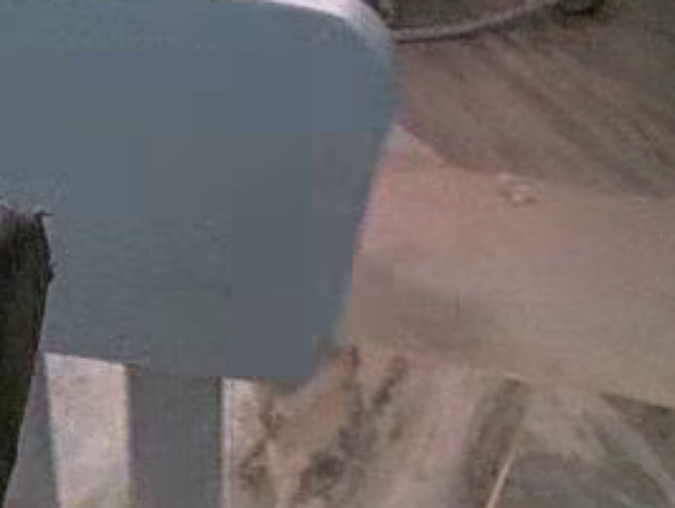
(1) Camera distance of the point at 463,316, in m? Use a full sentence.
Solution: The camera sees the point at 463,316 at a depth of 1.024 m.
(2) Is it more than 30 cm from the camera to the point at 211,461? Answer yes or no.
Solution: Yes.
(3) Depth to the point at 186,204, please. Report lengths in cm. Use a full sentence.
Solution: From the viewpoint of this photo, the point at 186,204 is 39.3 cm away.
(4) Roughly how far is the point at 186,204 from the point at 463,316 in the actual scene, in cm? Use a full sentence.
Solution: The point at 463,316 lies at a distance from the point at 186,204 of about 66.1 cm.
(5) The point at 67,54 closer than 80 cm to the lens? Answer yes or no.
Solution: Yes.
